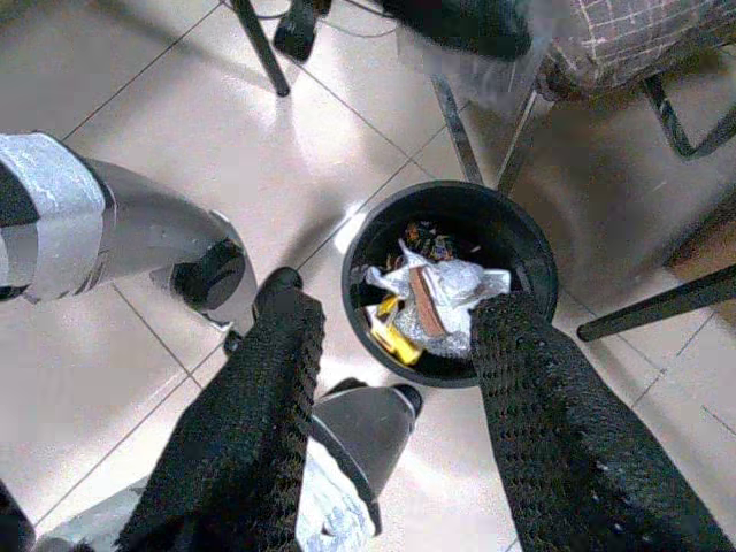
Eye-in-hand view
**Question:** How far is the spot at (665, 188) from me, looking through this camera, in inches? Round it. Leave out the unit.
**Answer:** 29

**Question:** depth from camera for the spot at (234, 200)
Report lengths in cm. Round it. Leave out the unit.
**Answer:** 78

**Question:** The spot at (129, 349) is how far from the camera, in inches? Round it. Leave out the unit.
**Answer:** 29

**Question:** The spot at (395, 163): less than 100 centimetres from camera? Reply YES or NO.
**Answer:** YES

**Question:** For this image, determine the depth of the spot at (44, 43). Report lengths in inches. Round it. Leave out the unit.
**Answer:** 36

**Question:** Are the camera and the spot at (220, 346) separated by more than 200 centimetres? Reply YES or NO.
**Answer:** NO

